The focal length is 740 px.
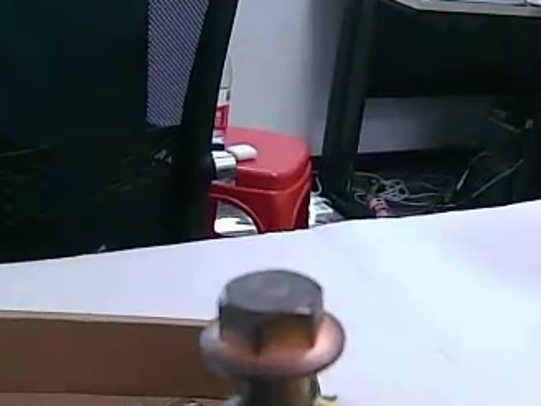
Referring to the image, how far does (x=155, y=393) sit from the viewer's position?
1.105 feet

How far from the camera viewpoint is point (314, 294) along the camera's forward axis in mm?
112

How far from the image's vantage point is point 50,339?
1.037 ft

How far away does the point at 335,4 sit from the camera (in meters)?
2.103

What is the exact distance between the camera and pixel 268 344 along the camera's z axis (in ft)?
0.358

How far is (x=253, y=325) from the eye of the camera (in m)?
0.109

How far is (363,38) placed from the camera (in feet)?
6.660

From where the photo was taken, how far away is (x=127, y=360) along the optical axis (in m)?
0.327

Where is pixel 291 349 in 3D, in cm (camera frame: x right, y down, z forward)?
(0.3, 2.2, 11.0)

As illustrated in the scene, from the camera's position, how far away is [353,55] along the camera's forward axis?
205.4 centimetres
